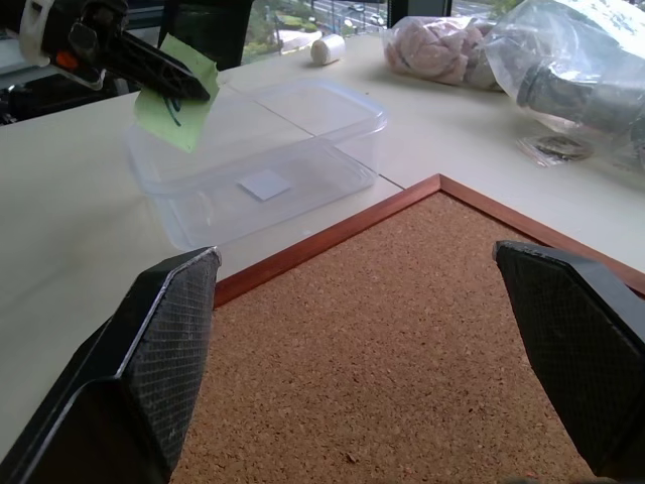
How far back from the lens is the surface at (624, 123) in centimetres? A rough figure will do. Say it as you would aloud.
=> twenty-nine centimetres
How far back from the lens is the surface at (162, 294) in centimetres? A rough figure will do. Say it as you would aloud.
=> seven centimetres
How far back from the lens is the surface at (612, 39) in centimetres? A rough figure will do. Say it as you would aloud.
=> thirty-four centimetres
How far back from the lens is the surface at (420, 341) in centimetres? A rough figure will do. Say it as you would aloud.
=> twenty-one centimetres
How far back from the lens is the surface at (470, 272) in centimetres? A rough figure will do. Say it as you would aloud.
=> twenty-five centimetres
